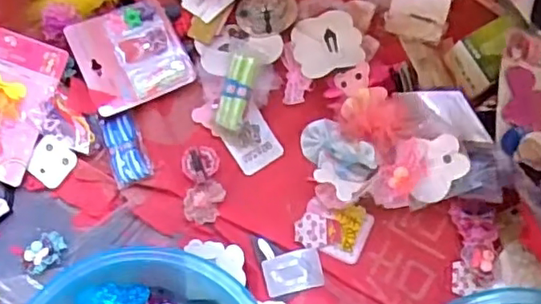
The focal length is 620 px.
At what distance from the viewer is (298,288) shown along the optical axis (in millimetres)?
568

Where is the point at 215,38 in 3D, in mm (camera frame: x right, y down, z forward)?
(-55, -114, 615)

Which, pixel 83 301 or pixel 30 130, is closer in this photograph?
pixel 83 301

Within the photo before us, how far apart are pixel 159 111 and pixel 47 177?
0.407 ft

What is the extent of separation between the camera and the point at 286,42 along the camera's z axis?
61.7 centimetres

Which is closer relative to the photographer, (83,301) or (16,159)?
(83,301)

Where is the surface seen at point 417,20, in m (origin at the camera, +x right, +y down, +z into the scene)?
(0.145, -0.129, 0.612)

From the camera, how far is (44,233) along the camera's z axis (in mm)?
574

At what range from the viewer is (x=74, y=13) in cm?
60.2

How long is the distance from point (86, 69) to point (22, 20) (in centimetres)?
8.5

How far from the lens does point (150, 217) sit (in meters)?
0.583

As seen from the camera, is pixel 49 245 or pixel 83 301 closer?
pixel 83 301

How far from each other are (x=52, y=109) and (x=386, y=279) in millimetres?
352

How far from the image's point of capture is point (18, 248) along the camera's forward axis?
58.6 cm

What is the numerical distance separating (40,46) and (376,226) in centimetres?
36.9

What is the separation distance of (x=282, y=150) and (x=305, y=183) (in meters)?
0.039

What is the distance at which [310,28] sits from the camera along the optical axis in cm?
62.2

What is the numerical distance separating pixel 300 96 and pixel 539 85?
0.220m

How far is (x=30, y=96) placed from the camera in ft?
1.897

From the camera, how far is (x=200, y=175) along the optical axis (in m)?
0.585

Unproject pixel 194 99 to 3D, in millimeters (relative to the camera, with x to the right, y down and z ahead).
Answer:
(-76, -52, 613)
